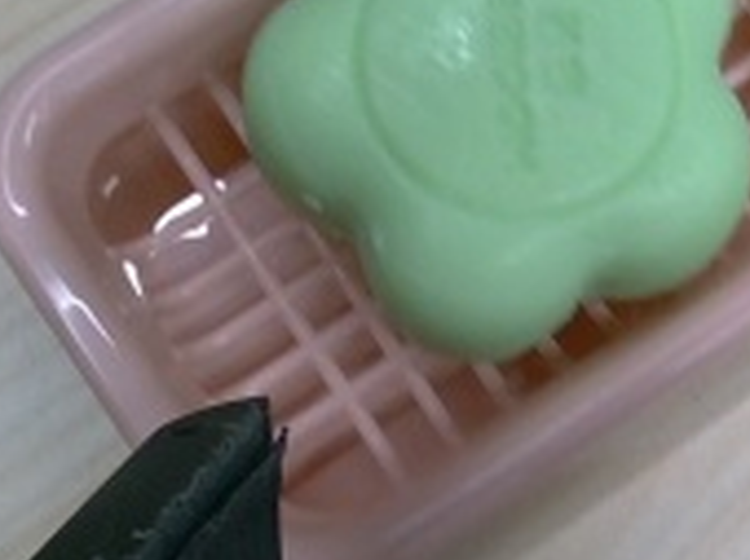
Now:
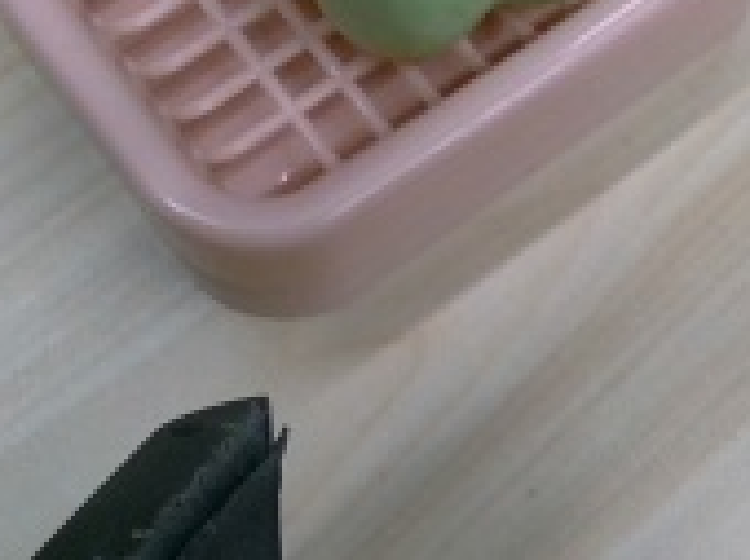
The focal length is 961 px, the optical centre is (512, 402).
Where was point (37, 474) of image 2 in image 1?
out of view
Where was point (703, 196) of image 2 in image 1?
out of view
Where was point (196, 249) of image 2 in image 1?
out of view
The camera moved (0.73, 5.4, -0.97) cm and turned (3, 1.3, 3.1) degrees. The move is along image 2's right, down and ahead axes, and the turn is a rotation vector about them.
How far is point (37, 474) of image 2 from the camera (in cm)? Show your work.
Match in image 1: out of view, so can't triangulate
Depth by eye ~ 15.6 cm
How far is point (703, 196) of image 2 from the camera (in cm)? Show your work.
Match in image 1: out of view, so can't triangulate
Depth by eye ~ 17.6 cm
